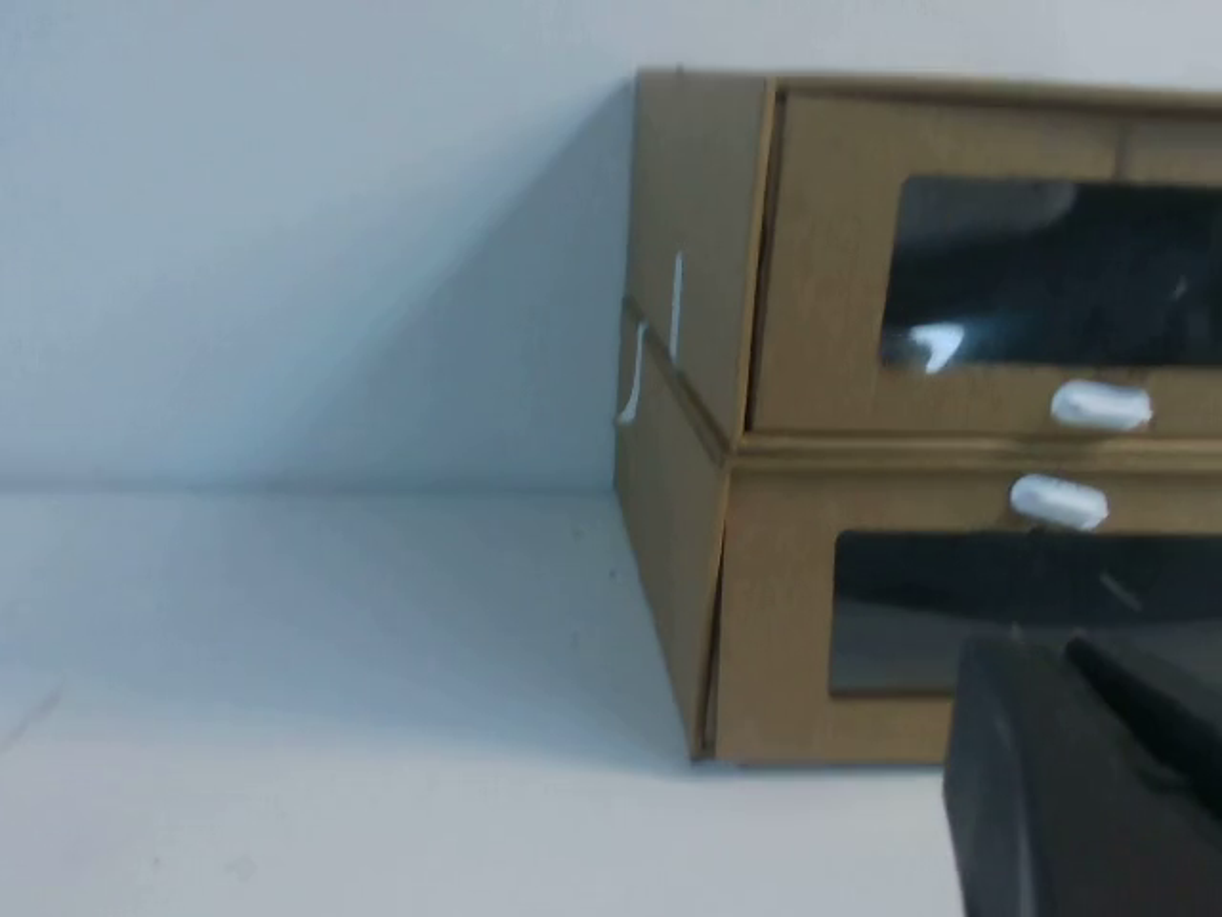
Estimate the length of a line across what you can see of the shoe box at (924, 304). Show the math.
Actual size ~ 12.4 cm
Edge pixels: (924, 85), (924, 434)
Size in pixels = 434 - 85 = 349 px
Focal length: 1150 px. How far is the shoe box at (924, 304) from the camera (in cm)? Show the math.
Depth = focal length * actual size / size in pixels = 1150 * 12.4 / 349 = 40.9 cm
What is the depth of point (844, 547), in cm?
44.7
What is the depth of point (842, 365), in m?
0.423
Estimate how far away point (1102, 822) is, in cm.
8.1
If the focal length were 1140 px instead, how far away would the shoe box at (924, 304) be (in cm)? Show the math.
Depth = focal length * actual size / size in pixels = 1140 * 12.4 / 349 = 40.5 cm
